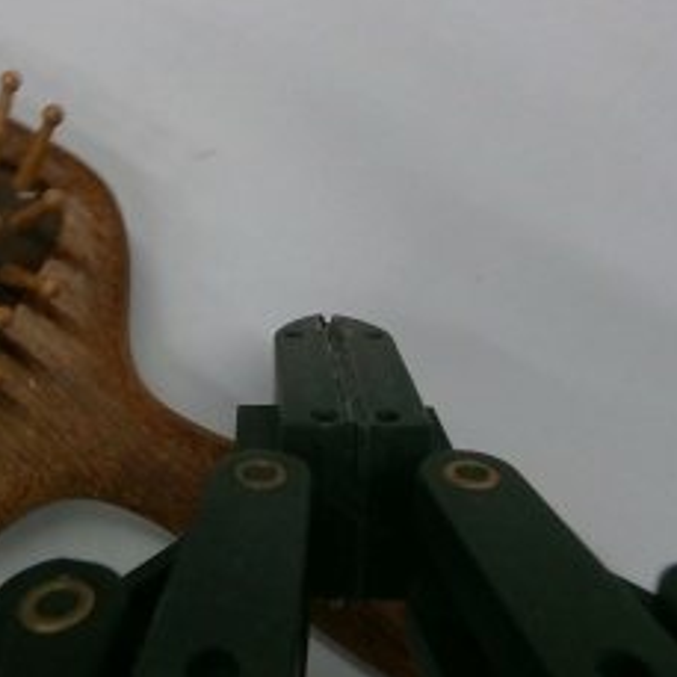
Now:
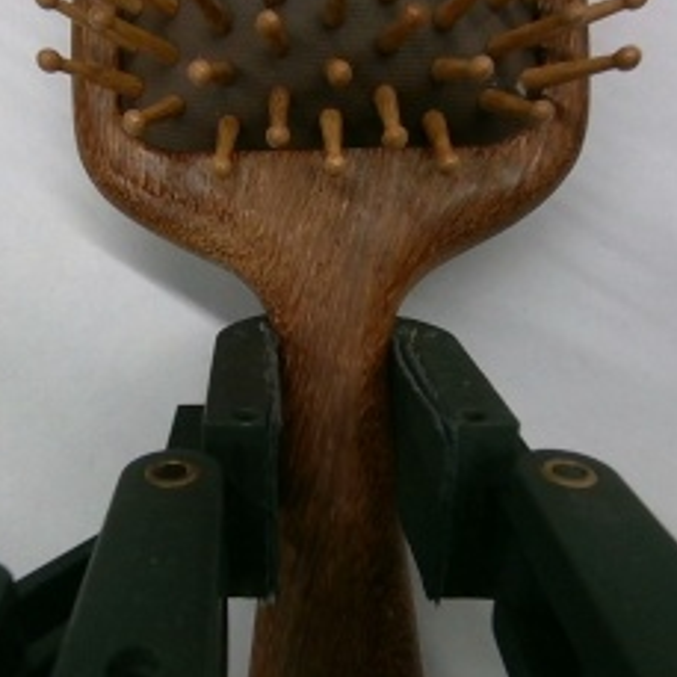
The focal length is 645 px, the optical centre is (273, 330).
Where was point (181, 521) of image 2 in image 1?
on the gripper
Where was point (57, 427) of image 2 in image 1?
out of view
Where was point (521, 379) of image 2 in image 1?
hidden
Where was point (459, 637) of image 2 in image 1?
out of view
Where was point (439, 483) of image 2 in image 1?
on the gripper
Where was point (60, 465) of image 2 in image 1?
out of view
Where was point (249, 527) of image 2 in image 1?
on the gripper
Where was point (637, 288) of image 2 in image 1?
hidden
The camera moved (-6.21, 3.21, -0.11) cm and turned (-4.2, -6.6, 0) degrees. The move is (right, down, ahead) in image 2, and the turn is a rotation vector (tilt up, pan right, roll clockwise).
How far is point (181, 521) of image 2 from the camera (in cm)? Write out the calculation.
Same point in image 1: it moves with the camera, so can't triangulate
Depth by eye: about 6.0 cm
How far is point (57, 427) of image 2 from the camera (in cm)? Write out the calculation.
Same point in image 1: out of view, so can't triangulate
Depth by eye: about 11.3 cm
